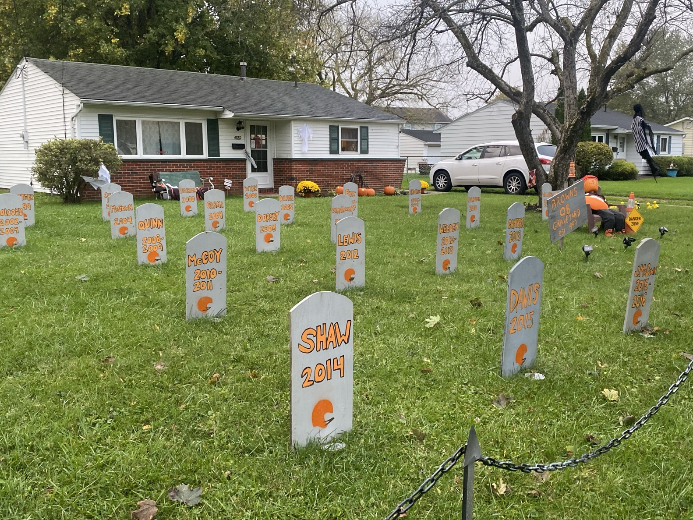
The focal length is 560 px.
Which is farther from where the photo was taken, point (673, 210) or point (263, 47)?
point (263, 47)

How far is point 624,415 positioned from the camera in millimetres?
3694

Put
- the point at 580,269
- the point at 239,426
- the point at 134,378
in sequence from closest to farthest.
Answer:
the point at 239,426 < the point at 134,378 < the point at 580,269

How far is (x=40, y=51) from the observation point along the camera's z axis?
84.2 ft

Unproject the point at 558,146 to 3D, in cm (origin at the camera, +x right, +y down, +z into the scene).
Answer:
(527, -282, 1398)

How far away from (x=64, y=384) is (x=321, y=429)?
1.91 metres

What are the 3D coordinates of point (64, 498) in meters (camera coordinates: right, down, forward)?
(-1.35, 1.13, 2.70)

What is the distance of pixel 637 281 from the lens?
496 centimetres

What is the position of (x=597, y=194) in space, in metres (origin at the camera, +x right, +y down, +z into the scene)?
(5.88, -1.53, 13.23)

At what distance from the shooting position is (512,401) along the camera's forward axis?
384 centimetres

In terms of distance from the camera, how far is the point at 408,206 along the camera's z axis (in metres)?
15.8

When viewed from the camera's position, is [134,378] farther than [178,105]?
No

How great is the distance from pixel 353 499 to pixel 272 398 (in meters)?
1.17

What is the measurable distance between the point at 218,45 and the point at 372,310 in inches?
1040

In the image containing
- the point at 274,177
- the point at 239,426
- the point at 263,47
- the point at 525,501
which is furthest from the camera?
the point at 263,47

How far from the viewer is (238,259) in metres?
7.92

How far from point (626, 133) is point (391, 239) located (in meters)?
30.5

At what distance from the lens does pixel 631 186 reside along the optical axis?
24328mm

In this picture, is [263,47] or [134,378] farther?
[263,47]

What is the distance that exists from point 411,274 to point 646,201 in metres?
14.3

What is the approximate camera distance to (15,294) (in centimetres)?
598

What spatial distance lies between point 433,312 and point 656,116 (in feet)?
201

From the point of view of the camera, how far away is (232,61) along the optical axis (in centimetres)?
2889
